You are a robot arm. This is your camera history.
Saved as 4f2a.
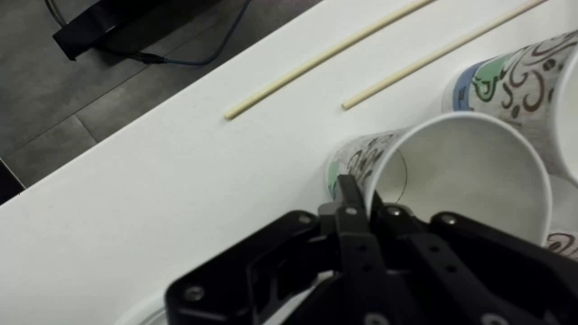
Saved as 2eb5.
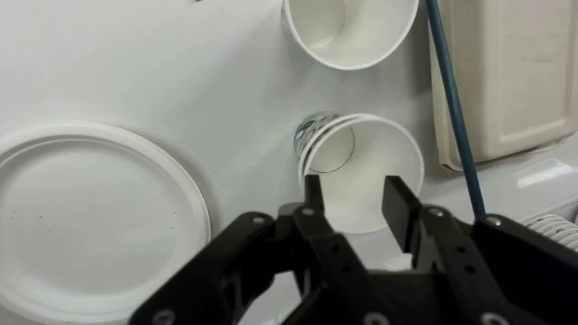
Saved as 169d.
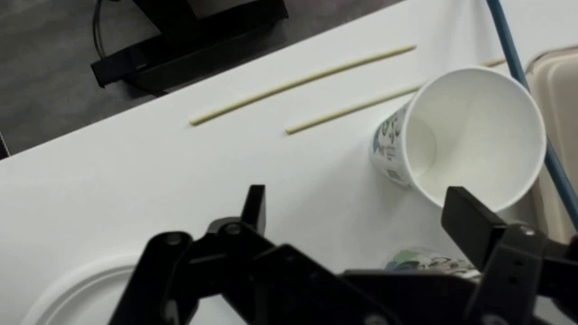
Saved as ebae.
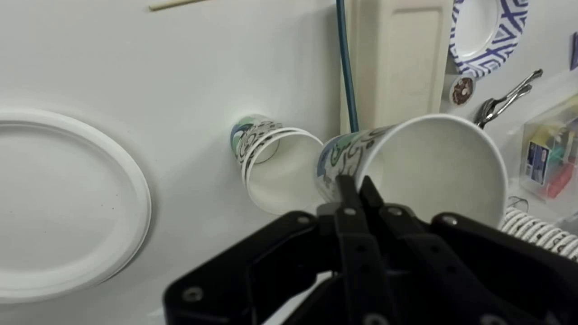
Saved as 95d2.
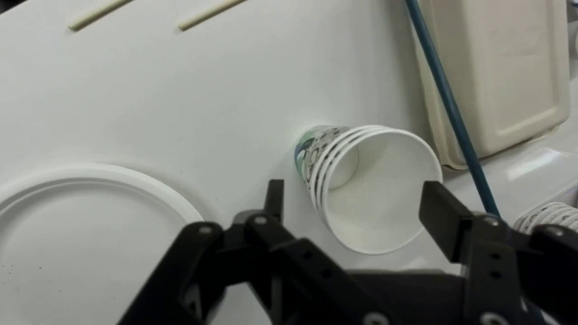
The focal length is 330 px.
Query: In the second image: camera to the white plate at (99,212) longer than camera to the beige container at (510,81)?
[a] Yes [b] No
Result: a
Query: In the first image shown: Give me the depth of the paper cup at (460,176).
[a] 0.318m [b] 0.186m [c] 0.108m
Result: b
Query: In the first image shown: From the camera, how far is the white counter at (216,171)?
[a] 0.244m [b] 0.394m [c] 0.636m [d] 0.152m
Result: a
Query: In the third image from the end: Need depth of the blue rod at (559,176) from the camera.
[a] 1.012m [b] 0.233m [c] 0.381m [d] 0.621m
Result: b
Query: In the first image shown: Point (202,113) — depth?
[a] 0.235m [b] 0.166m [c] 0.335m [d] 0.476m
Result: a
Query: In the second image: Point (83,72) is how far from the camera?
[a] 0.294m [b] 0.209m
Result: a
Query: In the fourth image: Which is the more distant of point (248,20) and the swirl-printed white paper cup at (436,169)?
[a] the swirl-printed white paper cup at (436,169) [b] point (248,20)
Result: b
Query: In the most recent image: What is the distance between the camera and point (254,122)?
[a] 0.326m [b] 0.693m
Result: a
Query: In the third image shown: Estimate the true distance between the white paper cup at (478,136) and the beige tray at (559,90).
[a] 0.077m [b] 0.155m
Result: a
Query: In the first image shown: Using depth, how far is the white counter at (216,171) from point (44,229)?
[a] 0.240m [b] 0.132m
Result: b
